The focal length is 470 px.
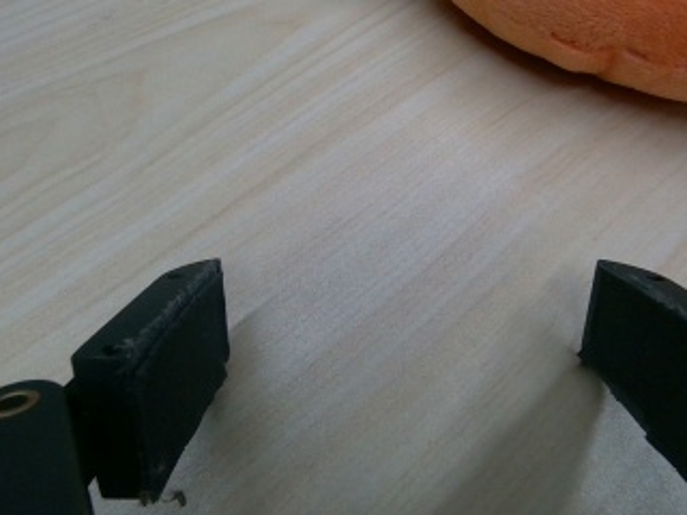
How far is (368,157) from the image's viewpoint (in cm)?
13.2

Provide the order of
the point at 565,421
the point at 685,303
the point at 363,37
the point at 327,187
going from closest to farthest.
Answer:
the point at 685,303, the point at 565,421, the point at 327,187, the point at 363,37

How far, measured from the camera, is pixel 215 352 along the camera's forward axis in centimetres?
8.7

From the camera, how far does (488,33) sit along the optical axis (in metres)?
0.155

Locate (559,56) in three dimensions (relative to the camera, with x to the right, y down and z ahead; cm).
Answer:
(6.3, -5.8, 13.2)

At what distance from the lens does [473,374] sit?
0.103m

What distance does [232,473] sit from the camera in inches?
3.78

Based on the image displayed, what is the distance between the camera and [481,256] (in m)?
0.116

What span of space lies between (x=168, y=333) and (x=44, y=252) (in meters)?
0.074

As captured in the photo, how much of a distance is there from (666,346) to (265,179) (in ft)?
0.330

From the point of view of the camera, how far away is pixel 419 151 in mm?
133

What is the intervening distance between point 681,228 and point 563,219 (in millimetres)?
31

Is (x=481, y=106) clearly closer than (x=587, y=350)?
No

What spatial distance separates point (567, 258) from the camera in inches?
4.52

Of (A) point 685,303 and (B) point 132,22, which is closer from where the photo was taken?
(A) point 685,303

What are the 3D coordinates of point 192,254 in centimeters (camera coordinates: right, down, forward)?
(-3.8, -0.1, 12.0)

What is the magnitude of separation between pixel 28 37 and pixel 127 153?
0.225 feet

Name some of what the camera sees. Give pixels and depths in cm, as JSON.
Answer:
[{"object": "toy", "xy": [662, 41], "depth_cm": 11.3}]
